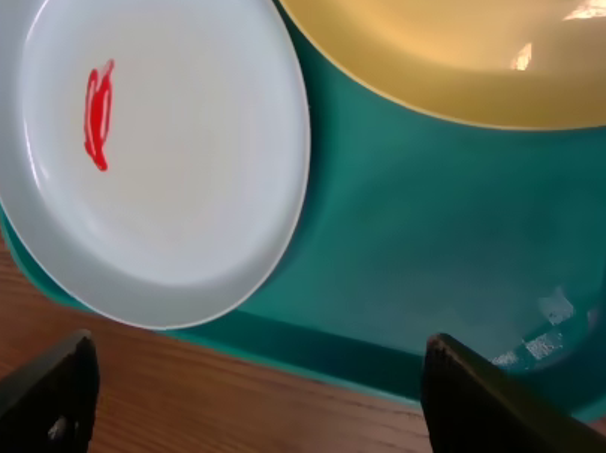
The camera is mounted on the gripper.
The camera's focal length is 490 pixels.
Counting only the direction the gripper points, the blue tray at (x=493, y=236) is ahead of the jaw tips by 79 millimeters.
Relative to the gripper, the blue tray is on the right.
